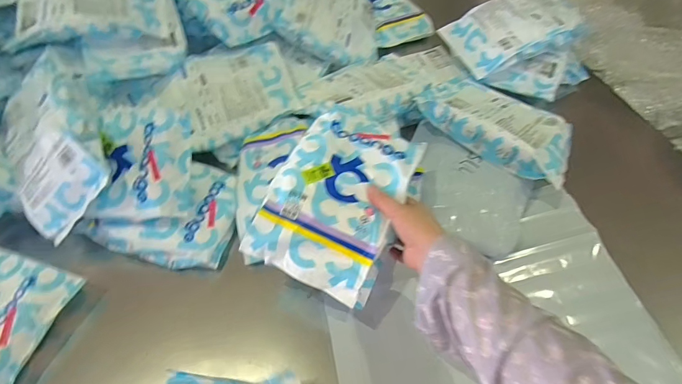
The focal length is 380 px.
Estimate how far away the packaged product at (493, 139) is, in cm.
68.3
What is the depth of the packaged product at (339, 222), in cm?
52.3
